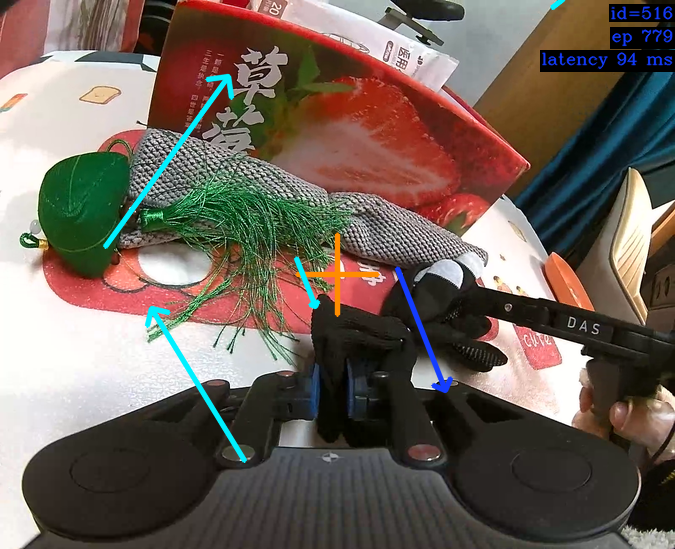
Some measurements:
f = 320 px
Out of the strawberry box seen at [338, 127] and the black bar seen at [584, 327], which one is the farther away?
the strawberry box
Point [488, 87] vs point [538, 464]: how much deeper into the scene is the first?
about 584 mm
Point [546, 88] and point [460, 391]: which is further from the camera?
point [546, 88]
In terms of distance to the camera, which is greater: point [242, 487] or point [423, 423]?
point [423, 423]
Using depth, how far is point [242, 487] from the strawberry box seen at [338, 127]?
about 202 mm
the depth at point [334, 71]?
about 157 mm
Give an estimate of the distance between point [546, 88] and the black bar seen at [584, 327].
about 792 mm
